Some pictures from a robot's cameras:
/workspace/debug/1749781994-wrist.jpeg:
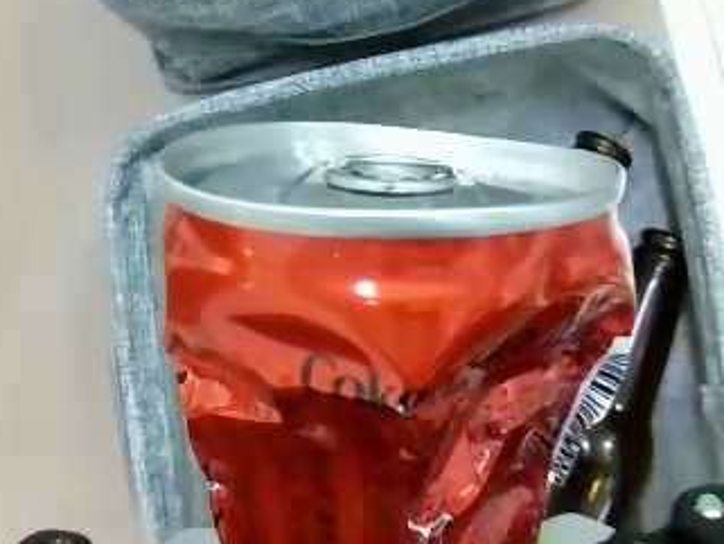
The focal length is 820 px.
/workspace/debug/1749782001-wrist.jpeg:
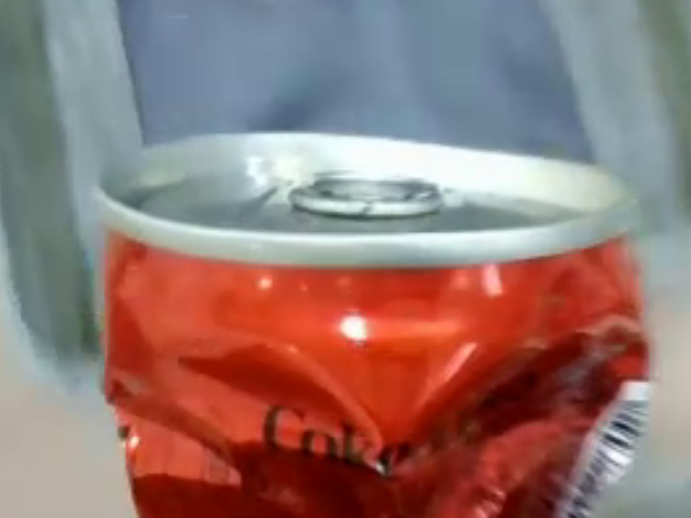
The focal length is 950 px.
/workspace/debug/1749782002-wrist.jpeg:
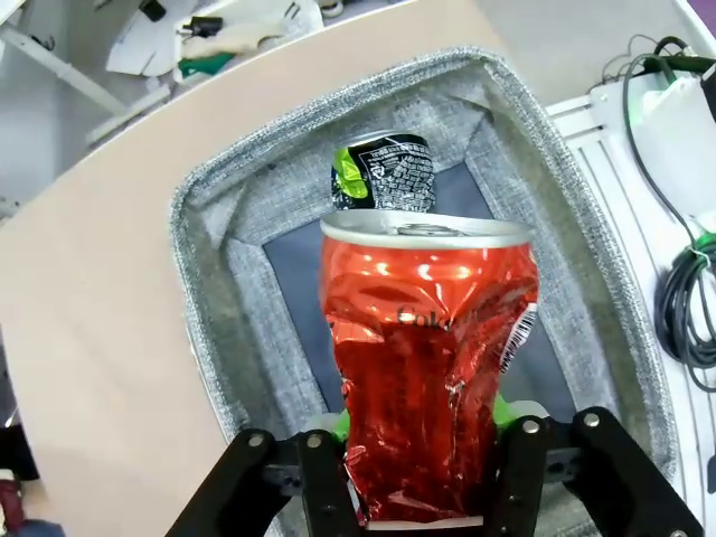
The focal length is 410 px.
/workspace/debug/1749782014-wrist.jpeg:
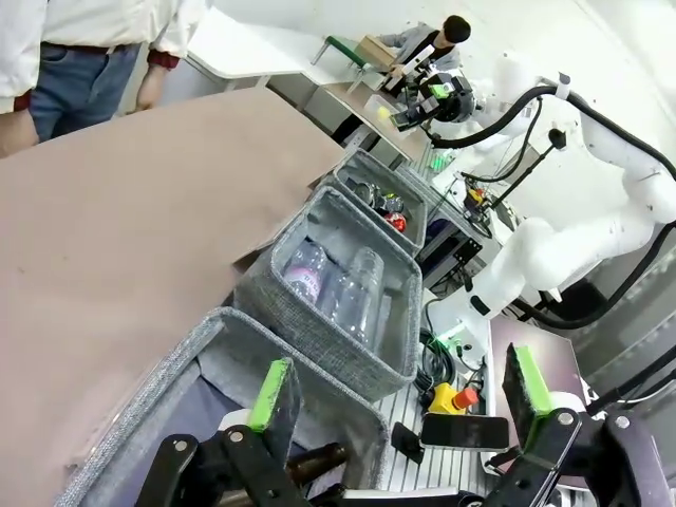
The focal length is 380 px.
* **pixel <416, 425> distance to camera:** 719 millimetres
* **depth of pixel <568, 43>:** 2448 millimetres
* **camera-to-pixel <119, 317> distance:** 353 millimetres
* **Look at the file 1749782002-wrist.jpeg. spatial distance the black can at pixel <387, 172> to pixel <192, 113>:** 198 millimetres
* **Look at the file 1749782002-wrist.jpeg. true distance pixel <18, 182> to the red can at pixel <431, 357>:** 1519 millimetres
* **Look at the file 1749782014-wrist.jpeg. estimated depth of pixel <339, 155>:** 995 millimetres
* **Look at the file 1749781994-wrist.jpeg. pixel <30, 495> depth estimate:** 393 millimetres
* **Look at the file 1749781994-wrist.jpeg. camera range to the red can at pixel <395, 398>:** 84 millimetres
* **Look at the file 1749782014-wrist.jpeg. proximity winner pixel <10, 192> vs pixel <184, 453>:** Pixel <184, 453>
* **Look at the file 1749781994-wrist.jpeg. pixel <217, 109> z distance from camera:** 299 millimetres
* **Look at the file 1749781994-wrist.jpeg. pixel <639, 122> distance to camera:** 342 millimetres
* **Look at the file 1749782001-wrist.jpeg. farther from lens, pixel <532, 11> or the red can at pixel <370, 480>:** Pixel <532, 11>
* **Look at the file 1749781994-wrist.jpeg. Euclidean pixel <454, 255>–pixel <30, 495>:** 377 millimetres
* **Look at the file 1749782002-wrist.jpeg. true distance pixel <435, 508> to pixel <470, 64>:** 229 millimetres
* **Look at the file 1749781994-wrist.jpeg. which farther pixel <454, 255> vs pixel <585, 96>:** Pixel <585, 96>
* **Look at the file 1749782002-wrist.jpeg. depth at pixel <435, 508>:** 90 millimetres
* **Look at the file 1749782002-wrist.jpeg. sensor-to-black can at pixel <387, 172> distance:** 238 millimetres
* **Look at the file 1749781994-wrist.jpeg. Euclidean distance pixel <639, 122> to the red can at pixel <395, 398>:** 295 millimetres
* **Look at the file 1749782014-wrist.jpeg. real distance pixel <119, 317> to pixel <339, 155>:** 761 millimetres
